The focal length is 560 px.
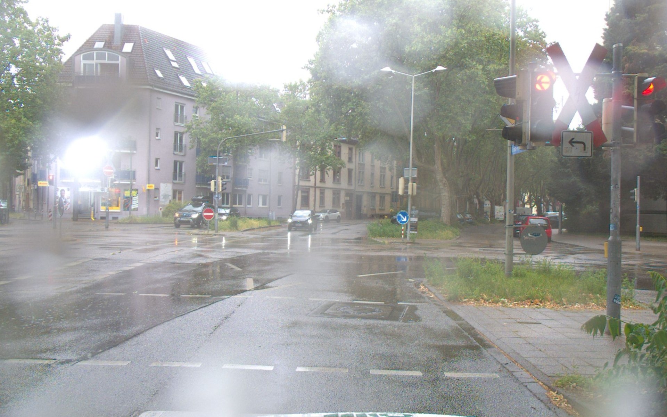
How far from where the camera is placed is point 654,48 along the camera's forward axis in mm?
6674

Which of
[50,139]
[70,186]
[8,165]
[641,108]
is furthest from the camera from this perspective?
[8,165]

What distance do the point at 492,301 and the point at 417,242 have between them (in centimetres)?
1829

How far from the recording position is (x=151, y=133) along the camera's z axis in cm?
5291

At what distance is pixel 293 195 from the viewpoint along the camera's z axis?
7299 cm

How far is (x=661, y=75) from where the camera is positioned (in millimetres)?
6878

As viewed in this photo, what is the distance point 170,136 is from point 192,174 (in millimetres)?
4669

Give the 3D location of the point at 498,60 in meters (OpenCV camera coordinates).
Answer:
(2.04, -1.76, 7.15)

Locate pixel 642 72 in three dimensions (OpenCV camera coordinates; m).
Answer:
(3.75, -1.56, 6.92)

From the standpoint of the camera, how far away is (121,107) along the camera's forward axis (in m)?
54.4

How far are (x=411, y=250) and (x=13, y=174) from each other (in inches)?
1893

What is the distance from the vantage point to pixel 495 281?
34.2ft

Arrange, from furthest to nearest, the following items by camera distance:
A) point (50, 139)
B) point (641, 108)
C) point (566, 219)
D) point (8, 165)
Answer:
point (8, 165) → point (566, 219) → point (50, 139) → point (641, 108)

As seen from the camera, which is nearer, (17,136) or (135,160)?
(17,136)

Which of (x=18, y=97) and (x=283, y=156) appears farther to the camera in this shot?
(x=283, y=156)

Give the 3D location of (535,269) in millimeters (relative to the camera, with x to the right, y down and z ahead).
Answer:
(4143, 1300, 11822)

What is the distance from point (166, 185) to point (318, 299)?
4862 cm

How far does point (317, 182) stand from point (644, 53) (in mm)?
71466

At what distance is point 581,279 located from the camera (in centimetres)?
1085

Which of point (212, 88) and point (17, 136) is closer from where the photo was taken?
point (17, 136)

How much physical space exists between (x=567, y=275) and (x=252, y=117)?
4796cm

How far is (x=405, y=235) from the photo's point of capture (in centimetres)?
3208

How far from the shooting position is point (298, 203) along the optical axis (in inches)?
2906
